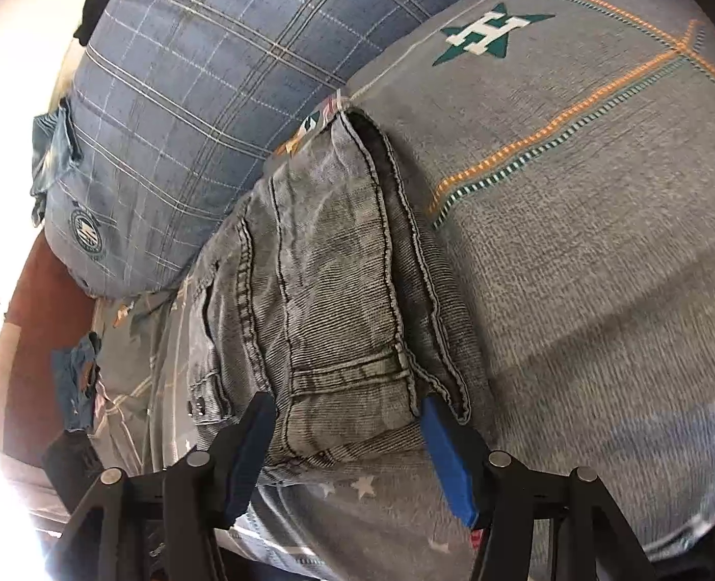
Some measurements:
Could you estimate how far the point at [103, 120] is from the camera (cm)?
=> Approximately 35.3 centimetres
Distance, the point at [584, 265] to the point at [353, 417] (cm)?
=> Approximately 11.2 centimetres
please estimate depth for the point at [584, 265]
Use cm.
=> Approximately 9.8 centimetres
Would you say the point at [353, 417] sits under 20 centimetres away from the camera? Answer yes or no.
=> Yes
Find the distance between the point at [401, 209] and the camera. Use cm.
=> Approximately 14.8 centimetres
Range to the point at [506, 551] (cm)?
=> Approximately 4.3 centimetres
